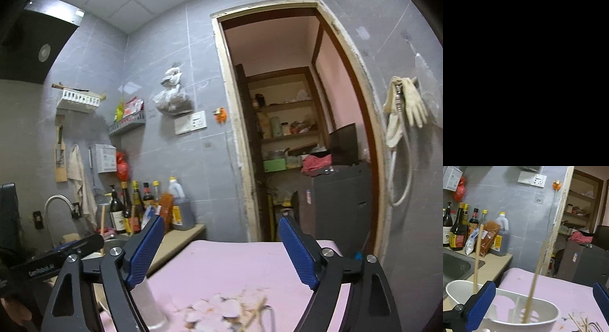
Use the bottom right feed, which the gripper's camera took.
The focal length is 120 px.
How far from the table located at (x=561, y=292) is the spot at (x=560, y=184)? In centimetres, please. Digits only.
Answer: 60.8
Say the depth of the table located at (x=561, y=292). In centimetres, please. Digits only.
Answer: 43.3
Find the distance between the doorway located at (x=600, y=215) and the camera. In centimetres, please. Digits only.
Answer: 163.2
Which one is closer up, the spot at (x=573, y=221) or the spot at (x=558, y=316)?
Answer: spot at (x=558, y=316)
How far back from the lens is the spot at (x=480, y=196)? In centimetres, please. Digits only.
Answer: 71.8
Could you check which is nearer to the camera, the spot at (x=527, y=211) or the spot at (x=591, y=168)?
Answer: spot at (x=527, y=211)
